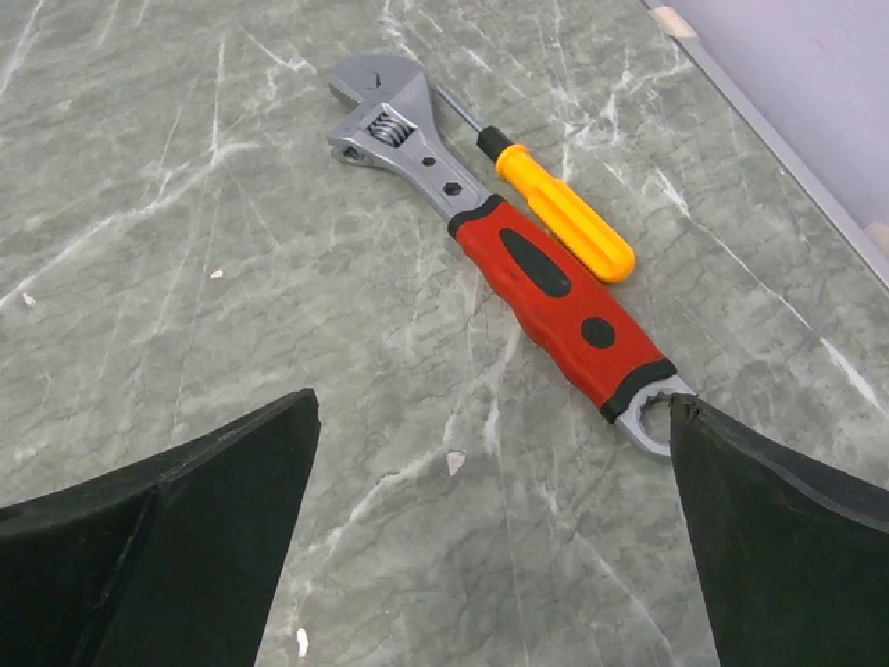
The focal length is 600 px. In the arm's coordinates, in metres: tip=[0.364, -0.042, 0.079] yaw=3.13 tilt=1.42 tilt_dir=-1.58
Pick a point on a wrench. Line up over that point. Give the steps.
Wrench: pixel (538, 293)
Going straight down, the gripper lands at: (498, 494)
Offset right in the image: about 0.014 m
Offset up in the image: about 0.075 m
Image right, in the arm's axes = (cos(yaw), sin(yaw)) = (cos(3.13), sin(3.13)) = (-1.000, 0.012)
Image up, in the arm's axes = (-sin(yaw), cos(yaw)) = (-0.012, -1.000)
Move = offset right * image right + offset up * image up = 0.014 * (-1.000, 0.012) + 0.075 * (-0.012, -1.000) = (-0.015, -0.075) m
Goal = tip + move = (0.364, -0.042) + (-0.015, -0.075) = (0.349, -0.117) m
Distance to move = sqrt((-0.015)^2 + (-0.075)^2) = 0.076 m
Already lined up (within 0.02 m)? 0.076 >= 0.02, so no
